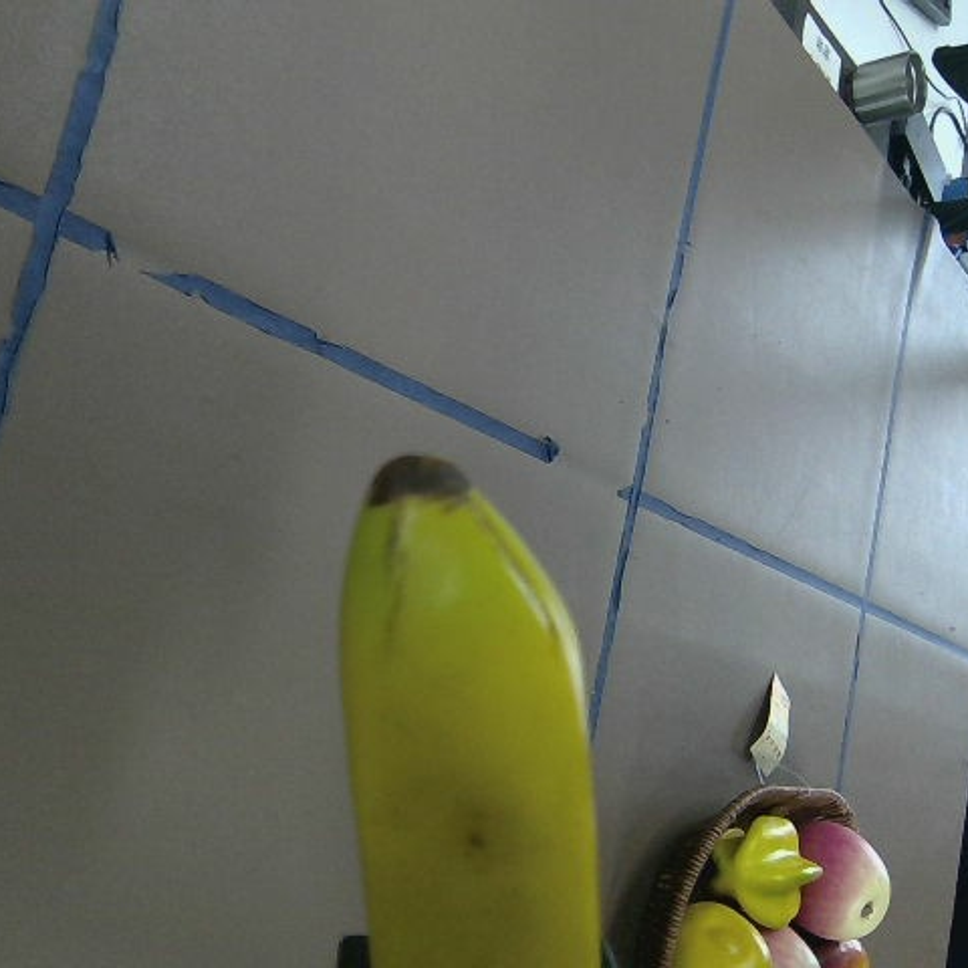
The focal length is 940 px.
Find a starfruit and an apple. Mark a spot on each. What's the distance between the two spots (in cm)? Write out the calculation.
Starfruit: pixel (763, 872), depth ≈ 62.1 cm
Apple: pixel (843, 906), depth ≈ 67.7 cm
Gap in the image plane ≈ 9.4 cm
Depth gap = 67.7 - 62.1 = 5.6 cm
Straight-line distance = sqrt(gap in the image plane^2 + depth gap^2) = sqrt(9.4^2 + 5.6^2) = 10.9 cm
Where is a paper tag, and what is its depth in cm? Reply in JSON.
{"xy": [767, 747], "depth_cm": 72.7}
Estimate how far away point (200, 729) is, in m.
0.390
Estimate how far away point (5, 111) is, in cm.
32.6
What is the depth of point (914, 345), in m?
0.934
